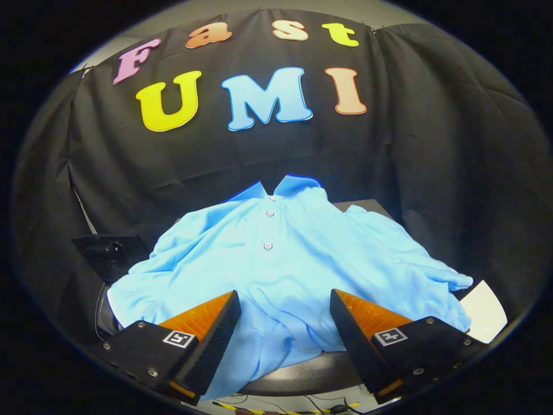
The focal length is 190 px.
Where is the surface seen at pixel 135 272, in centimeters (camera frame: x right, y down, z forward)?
(-18.0, 9.1, 17.4)

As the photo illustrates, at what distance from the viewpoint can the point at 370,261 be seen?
0.508 ft

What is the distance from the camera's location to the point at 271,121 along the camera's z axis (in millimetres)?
708

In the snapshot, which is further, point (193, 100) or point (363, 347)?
point (193, 100)

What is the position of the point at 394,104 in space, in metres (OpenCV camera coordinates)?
(0.567, -0.597, 0.653)

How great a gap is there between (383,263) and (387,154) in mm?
870

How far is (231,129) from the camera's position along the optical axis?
0.71 meters

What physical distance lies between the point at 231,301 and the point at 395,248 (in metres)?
0.18

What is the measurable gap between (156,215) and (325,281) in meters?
0.91

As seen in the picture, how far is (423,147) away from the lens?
595 mm

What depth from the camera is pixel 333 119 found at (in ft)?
2.36

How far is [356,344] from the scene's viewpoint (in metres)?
0.07

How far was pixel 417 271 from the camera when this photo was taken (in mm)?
124

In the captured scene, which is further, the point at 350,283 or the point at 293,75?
the point at 293,75

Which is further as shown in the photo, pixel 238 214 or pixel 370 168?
pixel 370 168

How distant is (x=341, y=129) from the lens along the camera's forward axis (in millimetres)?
745

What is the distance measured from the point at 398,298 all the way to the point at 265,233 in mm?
164

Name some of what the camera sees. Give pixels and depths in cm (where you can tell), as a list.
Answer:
- dark lid-like panel (108, 253)
- white sheet (485, 314)
- light blue polo shirt (283, 259): 18.4 cm
